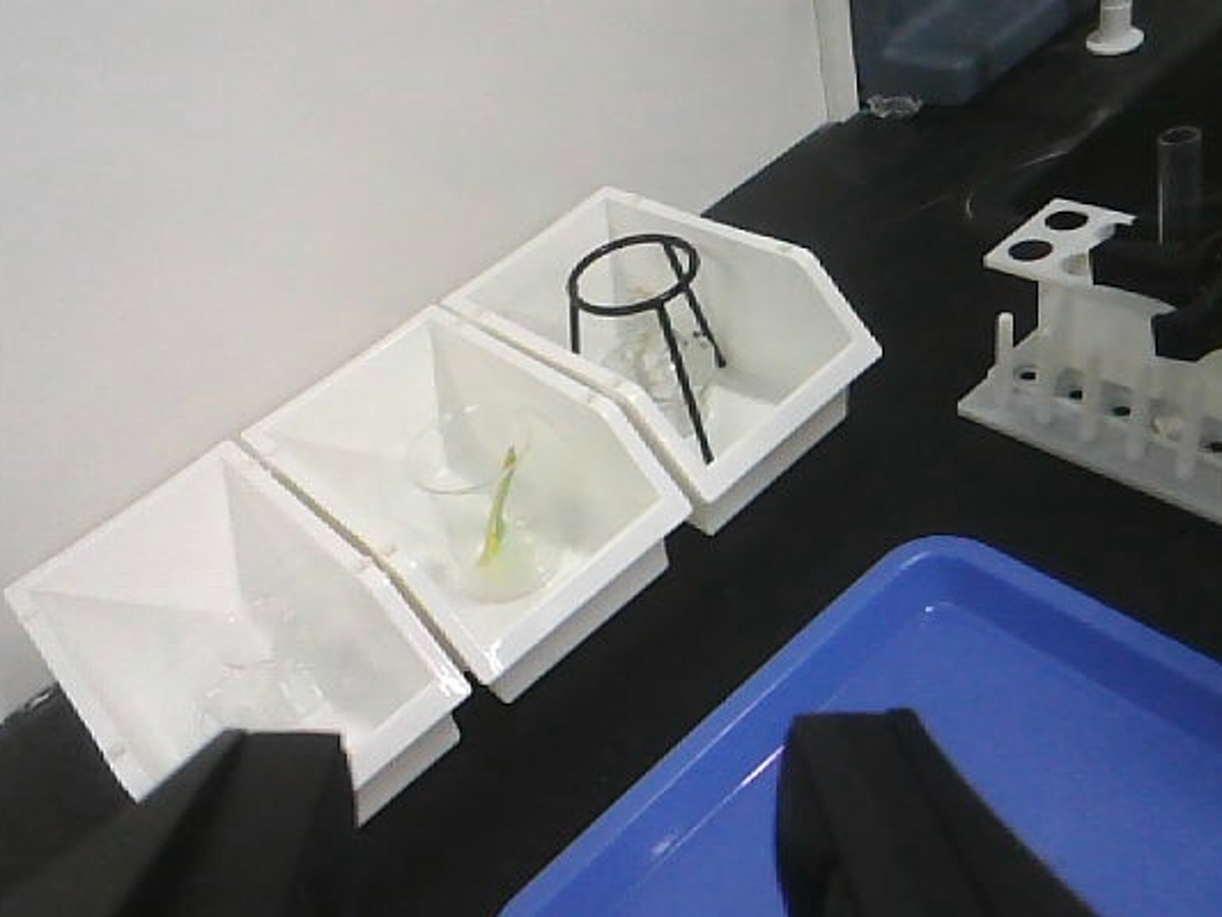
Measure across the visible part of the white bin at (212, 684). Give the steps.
Physical size ≈ 15.4 cm
Edges: (106, 756), (379, 573)
Size in the image = √((379 − 106)² + (756 − 573)²) = 329 px
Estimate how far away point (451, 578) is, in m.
0.707
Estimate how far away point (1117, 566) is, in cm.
60.3
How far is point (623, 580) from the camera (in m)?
0.657
